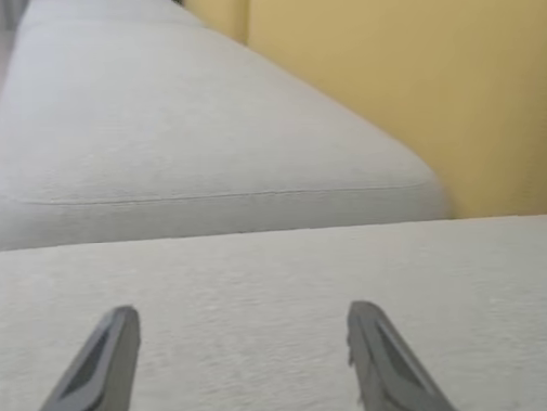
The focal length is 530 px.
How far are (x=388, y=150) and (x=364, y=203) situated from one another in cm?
13.0

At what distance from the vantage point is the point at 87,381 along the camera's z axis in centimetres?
8.3

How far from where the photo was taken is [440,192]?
709 mm

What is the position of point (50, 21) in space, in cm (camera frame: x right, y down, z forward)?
(-58.0, -47.7, 140.3)

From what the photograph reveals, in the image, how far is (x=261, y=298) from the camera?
318 millimetres

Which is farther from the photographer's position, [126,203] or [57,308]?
[126,203]

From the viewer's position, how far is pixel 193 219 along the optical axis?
557 millimetres

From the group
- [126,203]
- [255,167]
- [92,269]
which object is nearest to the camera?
[92,269]

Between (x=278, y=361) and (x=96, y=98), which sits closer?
(x=278, y=361)

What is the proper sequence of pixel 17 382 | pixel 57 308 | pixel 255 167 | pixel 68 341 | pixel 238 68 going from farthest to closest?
pixel 238 68, pixel 255 167, pixel 57 308, pixel 68 341, pixel 17 382

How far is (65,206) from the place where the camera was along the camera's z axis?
1.700ft

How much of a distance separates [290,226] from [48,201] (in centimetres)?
25.8

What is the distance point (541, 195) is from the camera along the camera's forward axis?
66.5 centimetres

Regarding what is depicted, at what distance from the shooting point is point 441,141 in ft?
2.50

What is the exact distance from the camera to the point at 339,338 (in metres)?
0.28

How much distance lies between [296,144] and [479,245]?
0.30 metres

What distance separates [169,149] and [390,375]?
54.8 cm

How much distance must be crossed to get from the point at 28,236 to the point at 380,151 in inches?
17.60

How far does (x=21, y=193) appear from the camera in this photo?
526 millimetres

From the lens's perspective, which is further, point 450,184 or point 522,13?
point 450,184

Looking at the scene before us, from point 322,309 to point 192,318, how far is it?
7.7cm

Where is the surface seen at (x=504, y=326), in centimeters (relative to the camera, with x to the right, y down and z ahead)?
(13.5, 7.1, 31.0)

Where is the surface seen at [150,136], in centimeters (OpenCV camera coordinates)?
(-14.4, -8.0, 62.6)
